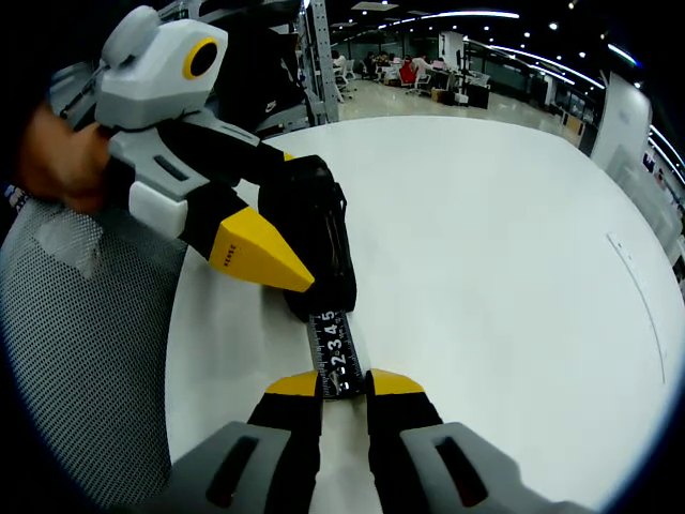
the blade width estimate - 2.5 cm
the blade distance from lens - 12.1 cm
